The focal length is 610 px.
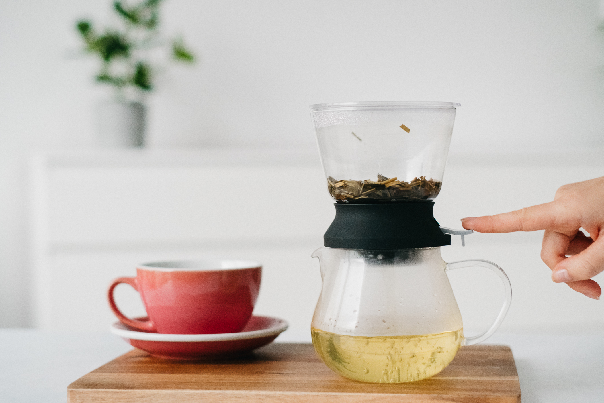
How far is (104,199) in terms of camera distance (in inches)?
76.0

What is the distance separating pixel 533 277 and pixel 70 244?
1508 mm

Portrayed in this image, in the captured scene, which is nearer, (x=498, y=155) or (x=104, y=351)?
(x=104, y=351)

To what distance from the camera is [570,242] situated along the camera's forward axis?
731 mm

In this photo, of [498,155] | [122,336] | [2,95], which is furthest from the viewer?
[2,95]

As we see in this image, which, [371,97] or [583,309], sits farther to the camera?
[371,97]

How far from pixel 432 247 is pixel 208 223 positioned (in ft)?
4.63

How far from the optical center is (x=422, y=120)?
64 cm

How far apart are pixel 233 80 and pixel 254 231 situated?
2.37ft

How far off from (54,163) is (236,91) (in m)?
0.77

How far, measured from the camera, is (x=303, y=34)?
240 cm

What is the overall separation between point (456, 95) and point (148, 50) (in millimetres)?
1208

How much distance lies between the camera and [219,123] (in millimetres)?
2391

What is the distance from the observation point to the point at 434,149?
25.7 inches

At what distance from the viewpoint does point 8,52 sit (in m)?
2.37

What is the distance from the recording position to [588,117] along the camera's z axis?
7.99 feet

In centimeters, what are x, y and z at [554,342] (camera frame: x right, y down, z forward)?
(36, 20, 87)

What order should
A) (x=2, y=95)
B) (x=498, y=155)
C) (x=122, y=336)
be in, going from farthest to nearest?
(x=2, y=95), (x=498, y=155), (x=122, y=336)

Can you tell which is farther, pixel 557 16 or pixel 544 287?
pixel 557 16

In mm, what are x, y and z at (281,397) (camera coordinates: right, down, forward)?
(-19, 183, 569)

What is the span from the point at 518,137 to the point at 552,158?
1.53 ft

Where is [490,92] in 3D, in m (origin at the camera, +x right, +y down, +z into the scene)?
(0.75, -0.43, 2.41)

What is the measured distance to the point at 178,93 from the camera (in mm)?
2377
